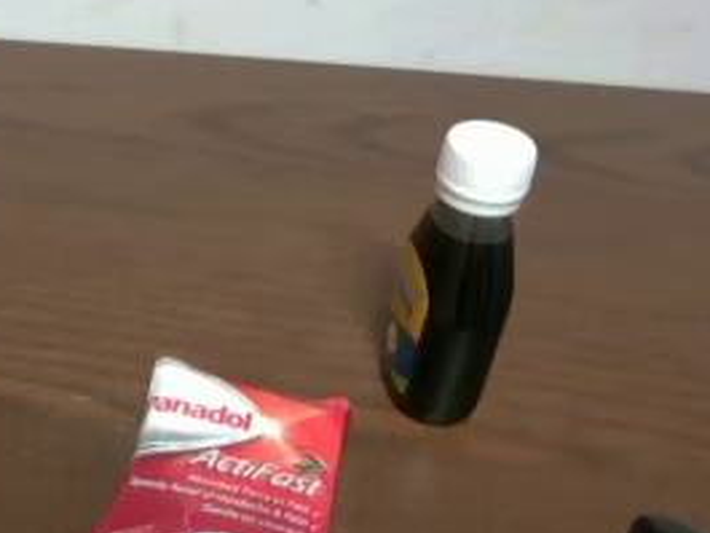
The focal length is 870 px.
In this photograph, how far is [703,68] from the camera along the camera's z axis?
0.62 metres

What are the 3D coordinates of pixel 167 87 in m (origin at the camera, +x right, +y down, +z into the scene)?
(-0.121, -0.116, 0.550)

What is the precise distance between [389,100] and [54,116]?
0.701ft

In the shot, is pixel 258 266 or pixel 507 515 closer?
pixel 507 515

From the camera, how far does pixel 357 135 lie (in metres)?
0.53

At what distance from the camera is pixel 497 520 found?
12.37 inches

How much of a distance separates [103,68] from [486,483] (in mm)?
383

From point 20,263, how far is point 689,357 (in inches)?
11.72

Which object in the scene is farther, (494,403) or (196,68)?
(196,68)

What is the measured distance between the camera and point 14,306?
0.36 metres

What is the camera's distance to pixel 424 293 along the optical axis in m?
0.32

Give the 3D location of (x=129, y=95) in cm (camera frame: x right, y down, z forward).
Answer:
(-14.3, -10.9, 53.6)

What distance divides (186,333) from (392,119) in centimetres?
24.3

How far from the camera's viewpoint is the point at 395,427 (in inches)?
13.43

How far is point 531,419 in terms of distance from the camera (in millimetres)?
357

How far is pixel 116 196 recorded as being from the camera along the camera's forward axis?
17.33 inches

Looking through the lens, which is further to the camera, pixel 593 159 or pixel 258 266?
pixel 593 159

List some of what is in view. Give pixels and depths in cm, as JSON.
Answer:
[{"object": "packet", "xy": [218, 512], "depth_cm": 24.8}]
